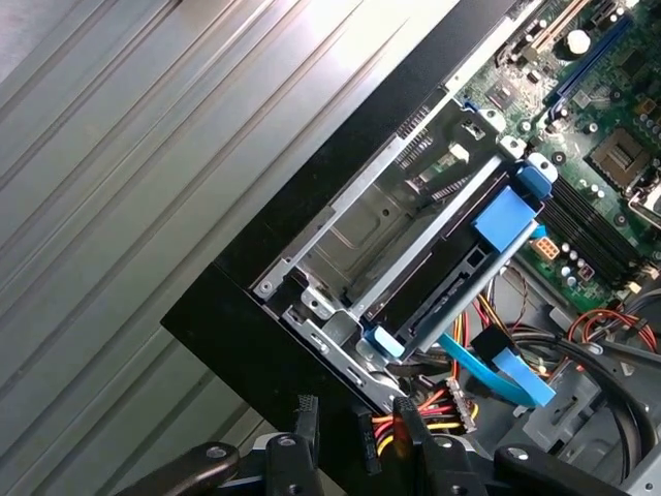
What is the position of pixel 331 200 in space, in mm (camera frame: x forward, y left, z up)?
(178, 0, 23)

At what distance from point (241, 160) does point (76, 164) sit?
13.8cm

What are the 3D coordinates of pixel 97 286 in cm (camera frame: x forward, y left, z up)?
(34.3, 19.7, -2.8)

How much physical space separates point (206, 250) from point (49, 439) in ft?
0.677

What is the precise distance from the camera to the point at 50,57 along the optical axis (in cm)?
34.1

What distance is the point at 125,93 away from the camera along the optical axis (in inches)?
13.53

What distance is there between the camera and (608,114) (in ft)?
1.120

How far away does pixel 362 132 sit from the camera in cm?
17.6

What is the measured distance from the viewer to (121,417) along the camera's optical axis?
34.2cm

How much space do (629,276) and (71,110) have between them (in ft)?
1.581

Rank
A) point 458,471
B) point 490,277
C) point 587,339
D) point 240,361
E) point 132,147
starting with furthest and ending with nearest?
point 132,147, point 587,339, point 490,277, point 240,361, point 458,471

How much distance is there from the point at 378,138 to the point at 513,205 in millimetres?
75

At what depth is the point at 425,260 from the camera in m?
0.198

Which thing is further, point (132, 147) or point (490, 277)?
point (132, 147)

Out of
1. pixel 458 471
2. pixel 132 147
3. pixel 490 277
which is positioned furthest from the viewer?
pixel 132 147

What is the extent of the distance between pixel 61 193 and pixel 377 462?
1.093 feet

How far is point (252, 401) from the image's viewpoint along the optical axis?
174 mm

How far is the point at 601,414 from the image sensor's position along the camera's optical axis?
0.334m

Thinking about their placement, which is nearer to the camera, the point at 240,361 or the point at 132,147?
the point at 240,361

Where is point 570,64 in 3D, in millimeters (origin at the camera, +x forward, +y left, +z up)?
(340, -202, 159)

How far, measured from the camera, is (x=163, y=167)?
345 millimetres

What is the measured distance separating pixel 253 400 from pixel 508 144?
0.546 feet

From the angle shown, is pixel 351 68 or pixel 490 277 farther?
pixel 351 68
